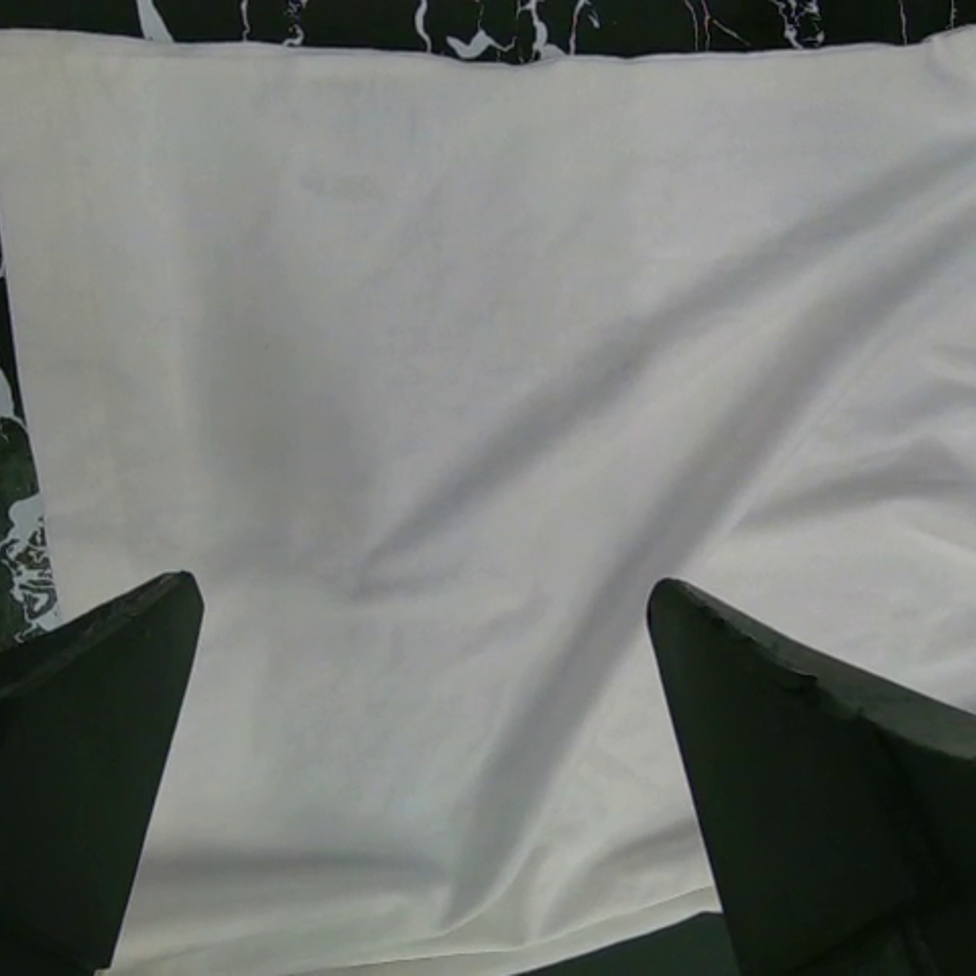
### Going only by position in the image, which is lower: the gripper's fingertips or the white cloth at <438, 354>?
The gripper's fingertips

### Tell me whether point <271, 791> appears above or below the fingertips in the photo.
Below

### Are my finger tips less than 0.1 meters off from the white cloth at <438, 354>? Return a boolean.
False

